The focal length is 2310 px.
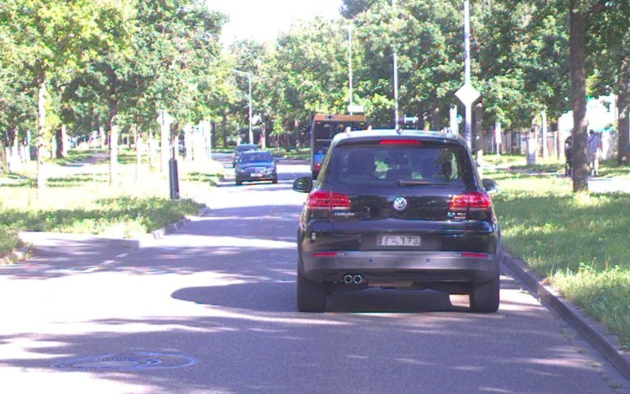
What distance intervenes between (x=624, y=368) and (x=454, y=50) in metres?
59.9

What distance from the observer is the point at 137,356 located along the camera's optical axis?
55.6 ft

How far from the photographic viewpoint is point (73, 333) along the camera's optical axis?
19680mm

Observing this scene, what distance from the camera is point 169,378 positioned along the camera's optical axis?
50.1 ft

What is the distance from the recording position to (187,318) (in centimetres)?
2046

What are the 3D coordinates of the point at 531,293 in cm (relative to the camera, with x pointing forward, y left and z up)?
(2385, -224, -99)

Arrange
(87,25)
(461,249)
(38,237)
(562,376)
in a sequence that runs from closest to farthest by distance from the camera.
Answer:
(562,376) → (461,249) → (38,237) → (87,25)

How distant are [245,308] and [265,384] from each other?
6.66 meters

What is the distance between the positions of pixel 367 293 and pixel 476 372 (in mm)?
4888

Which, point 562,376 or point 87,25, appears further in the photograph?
point 87,25

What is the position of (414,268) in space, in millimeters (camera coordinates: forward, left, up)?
(19743, -854, -606)

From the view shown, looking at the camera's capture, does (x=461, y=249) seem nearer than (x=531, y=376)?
No

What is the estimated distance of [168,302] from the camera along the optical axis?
2281 centimetres

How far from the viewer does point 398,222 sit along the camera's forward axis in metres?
19.9

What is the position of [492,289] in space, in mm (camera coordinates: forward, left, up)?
(20017, -1541, -798)

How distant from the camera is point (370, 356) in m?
16.9

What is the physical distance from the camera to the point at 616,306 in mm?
19024

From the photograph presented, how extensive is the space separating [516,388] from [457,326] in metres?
4.85

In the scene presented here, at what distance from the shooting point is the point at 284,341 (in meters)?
18.2

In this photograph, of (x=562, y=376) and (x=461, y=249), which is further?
(x=461, y=249)

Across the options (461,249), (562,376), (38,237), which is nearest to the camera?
(562,376)

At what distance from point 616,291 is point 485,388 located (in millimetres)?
5916

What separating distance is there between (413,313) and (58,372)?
5395 millimetres
